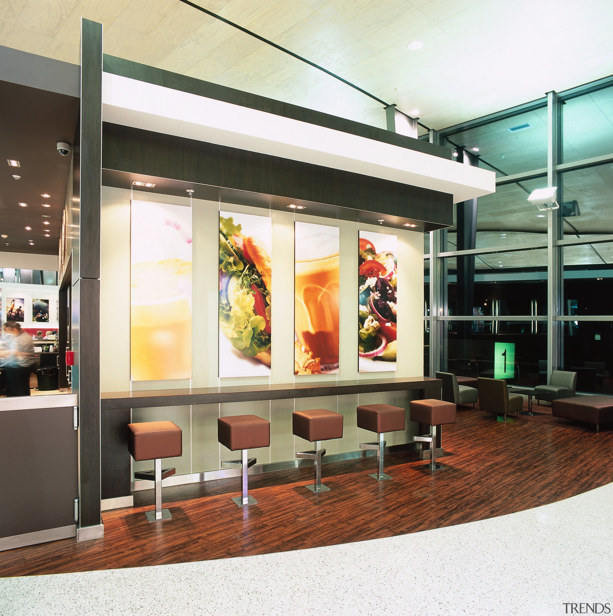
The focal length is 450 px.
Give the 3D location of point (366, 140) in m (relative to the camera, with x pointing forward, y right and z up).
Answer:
(4.81, 0.63, 1.78)

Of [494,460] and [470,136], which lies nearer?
[494,460]

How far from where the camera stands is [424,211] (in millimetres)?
5703

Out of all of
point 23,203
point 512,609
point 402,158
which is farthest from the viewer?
point 23,203

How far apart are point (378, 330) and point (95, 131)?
387cm

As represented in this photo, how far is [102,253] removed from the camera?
4195 mm

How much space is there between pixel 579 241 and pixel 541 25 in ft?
12.1

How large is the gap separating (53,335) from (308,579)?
10.9m

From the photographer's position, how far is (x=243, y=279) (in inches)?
190

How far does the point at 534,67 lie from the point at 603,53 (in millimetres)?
937

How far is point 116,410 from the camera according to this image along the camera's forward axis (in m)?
4.01

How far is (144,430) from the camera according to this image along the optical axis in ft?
11.9

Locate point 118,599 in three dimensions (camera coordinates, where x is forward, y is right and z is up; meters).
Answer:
(1.37, -0.57, -0.88)

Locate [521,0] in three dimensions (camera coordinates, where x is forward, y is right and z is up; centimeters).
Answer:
(560, 266, 379)

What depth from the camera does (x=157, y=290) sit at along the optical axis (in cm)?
438

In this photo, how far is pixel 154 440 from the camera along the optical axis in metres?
3.61

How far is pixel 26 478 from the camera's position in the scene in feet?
10.2

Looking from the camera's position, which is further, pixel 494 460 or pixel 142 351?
pixel 494 460

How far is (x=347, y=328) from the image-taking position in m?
5.61

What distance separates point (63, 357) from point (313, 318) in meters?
5.52

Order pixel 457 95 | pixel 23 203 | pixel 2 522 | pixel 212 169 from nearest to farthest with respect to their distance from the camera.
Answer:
pixel 2 522 → pixel 212 169 → pixel 23 203 → pixel 457 95

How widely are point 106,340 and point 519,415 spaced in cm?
731

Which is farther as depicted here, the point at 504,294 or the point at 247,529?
the point at 504,294
